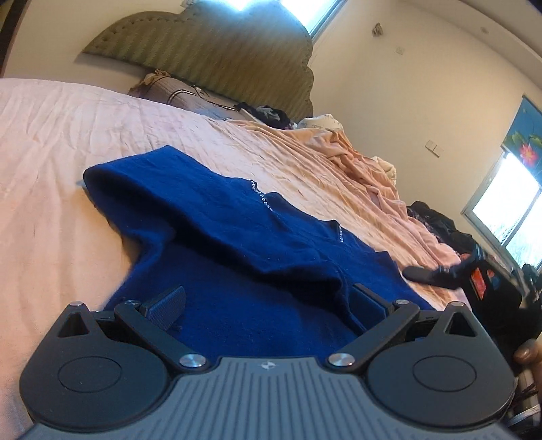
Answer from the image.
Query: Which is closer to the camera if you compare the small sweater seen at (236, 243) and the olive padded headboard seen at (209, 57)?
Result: The small sweater
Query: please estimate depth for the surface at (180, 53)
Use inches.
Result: 42.5 inches
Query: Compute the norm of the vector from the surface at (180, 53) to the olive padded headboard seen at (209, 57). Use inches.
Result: 7.8 inches
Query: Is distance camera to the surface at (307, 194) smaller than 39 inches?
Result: Yes
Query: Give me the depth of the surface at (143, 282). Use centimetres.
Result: 13.2 centimetres
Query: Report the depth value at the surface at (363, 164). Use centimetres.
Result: 101.9 centimetres
